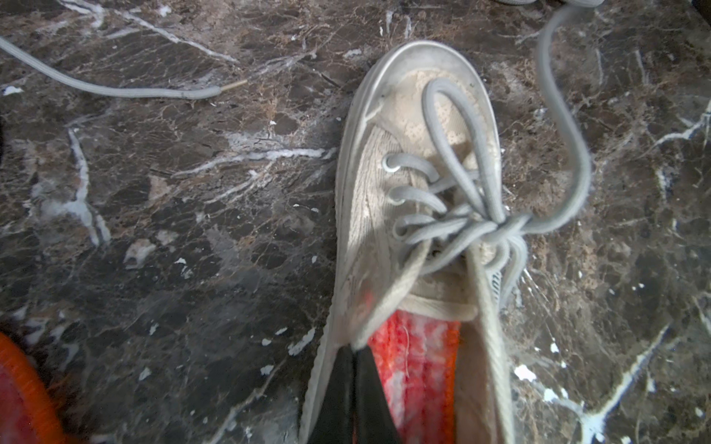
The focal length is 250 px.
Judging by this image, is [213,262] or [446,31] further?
[446,31]

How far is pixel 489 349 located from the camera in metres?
0.084

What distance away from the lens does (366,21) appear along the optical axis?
20.7 centimetres

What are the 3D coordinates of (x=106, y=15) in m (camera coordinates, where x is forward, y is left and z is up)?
(0.169, 0.165, 0.127)

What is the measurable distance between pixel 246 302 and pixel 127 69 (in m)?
0.163

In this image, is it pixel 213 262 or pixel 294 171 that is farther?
pixel 294 171

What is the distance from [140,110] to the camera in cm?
15.8

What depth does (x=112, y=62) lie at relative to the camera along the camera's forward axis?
0.162 meters

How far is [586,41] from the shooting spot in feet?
0.816

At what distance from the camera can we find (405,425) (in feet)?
0.297

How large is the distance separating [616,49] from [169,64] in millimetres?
408

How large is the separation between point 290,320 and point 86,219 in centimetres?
12.5

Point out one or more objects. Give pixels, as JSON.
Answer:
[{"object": "loose orange insole", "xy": [18, 392]}]

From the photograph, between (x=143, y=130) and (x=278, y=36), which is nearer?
(x=143, y=130)

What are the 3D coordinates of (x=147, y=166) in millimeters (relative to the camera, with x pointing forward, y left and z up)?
(151, 122, 27)

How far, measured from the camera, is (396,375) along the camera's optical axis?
9.2 cm

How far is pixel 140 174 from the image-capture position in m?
0.149

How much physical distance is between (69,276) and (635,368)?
35.4 cm
